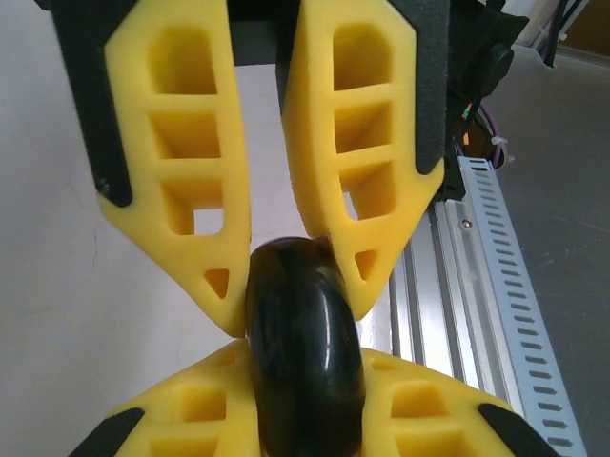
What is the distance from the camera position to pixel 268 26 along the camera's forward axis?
9.9 cm

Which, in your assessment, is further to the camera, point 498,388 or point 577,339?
point 577,339

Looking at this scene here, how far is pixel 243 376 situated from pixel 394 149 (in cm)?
5.1

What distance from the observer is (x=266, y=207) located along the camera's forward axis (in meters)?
0.321

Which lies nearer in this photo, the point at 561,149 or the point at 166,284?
the point at 166,284

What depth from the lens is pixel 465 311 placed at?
301 millimetres

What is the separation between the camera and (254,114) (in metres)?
0.388

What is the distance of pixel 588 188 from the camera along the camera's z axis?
1.417 feet

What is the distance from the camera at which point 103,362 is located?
8.92 inches

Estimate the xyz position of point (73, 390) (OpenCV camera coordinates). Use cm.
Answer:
(-13.5, 9.5, 21.5)

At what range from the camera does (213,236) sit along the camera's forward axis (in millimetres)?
68

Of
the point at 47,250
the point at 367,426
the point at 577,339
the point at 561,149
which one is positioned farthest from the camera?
the point at 561,149

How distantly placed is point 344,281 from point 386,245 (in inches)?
0.43

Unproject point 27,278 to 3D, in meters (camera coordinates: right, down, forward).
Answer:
(-0.185, 0.035, 0.246)

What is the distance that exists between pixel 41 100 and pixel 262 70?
0.738 feet

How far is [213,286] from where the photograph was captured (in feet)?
0.234

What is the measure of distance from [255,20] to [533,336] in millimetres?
318

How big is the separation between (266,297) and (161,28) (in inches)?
1.83

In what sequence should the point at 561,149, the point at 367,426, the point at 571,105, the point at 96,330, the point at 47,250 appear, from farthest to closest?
1. the point at 571,105
2. the point at 561,149
3. the point at 47,250
4. the point at 96,330
5. the point at 367,426

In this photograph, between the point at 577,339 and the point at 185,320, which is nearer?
the point at 185,320

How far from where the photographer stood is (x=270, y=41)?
0.350 ft

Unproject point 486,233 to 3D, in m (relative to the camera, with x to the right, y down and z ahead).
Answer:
(0.172, 0.007, 0.356)

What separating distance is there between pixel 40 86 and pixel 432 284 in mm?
402
